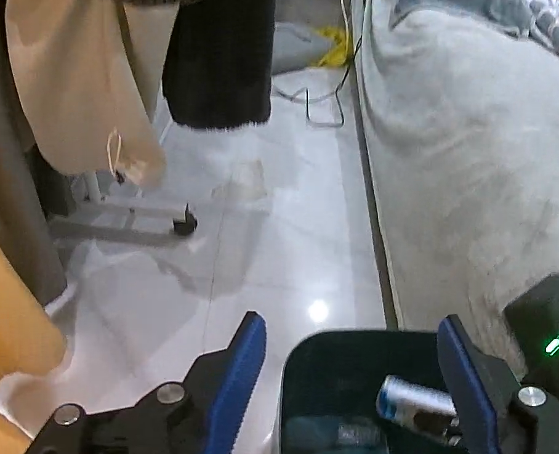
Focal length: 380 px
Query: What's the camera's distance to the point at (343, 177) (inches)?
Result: 37.0in
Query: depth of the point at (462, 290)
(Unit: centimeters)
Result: 39.7cm
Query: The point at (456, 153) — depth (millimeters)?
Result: 480mm
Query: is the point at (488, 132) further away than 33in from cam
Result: Nope
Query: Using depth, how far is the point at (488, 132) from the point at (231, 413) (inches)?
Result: 18.8in
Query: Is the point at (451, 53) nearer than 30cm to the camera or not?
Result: Nope
